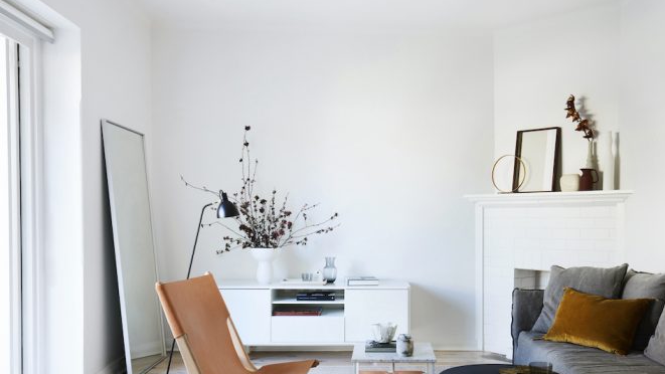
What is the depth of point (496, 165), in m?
5.117
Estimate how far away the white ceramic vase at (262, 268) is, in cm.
499.2
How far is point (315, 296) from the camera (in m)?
4.945
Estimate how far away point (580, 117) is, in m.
4.766
